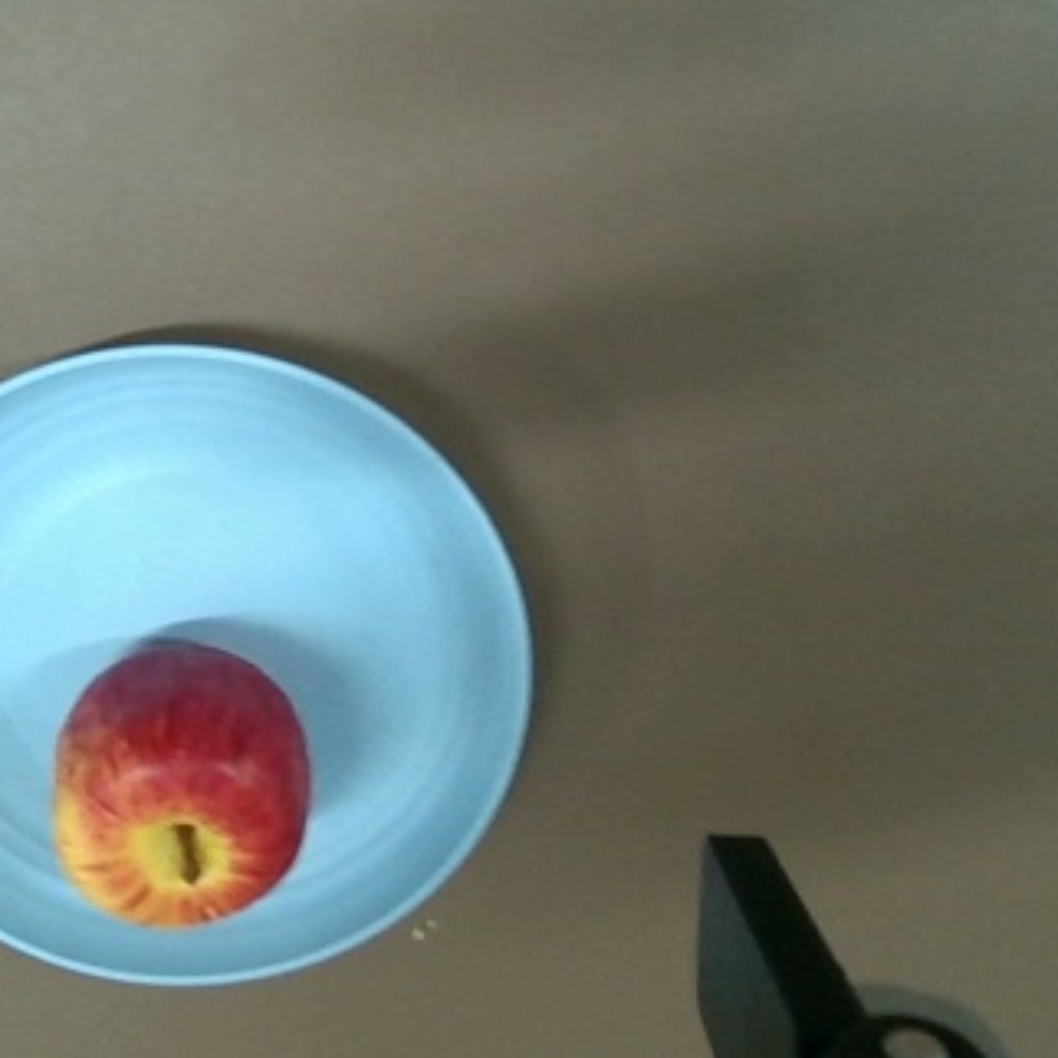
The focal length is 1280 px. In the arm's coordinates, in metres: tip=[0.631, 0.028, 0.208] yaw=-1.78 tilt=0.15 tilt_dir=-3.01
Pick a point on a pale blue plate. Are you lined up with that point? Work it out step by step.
Pale blue plate: at (4, 576)
Where the gripper would land: (335, 486)
Offset right in the picture ≈ -0.096 m
Offset up in the picture ≈ -0.025 m
Picture right, in the arm's axes = (cos(yaw), sin(yaw)) = (cos(-1.78), sin(-1.78)) = (-0.208, -0.978)
Picture up, in the arm's axes = (-sin(yaw), cos(yaw)) = (0.978, -0.208)
Move = offset right * picture right + offset up * picture up = -0.096 * (-0.208, -0.978) + (-0.025) * (0.978, -0.208) = (-0.004, 0.099) m
New position = tip + move = (0.631, 0.028) + (-0.004, 0.099) = (0.627, 0.127) m
Length of the move = sqrt((-0.004)^2 + 0.099^2) = 0.099 m
Lined up (within 0.02 m)? 0.099 >= 0.02, so no
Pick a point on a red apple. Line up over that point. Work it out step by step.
Red apple: at (182, 783)
Where the gripper would land: (335, 486)
Offset right in the picture ≈ -0.040 m
Offset up in the picture ≈ -0.063 m
Picture right, in the arm's axes = (cos(yaw), sin(yaw)) = (cos(-1.78), sin(-1.78)) = (-0.208, -0.978)
Picture up, in the arm's axes = (-sin(yaw), cos(yaw)) = (0.978, -0.208)
Move = offset right * picture right + offset up * picture up = -0.040 * (-0.208, -0.978) + (-0.063) * (0.978, -0.208) = (-0.053, 0.052) m
New position = tip + move = (0.631, 0.028) + (-0.053, 0.052) = (0.578, 0.080) m
Length of the move = sqrt((-0.053)^2 + 0.052^2) = 0.074 m
Lined up before the move (within 0.02 m)? 0.074 >= 0.02, so no
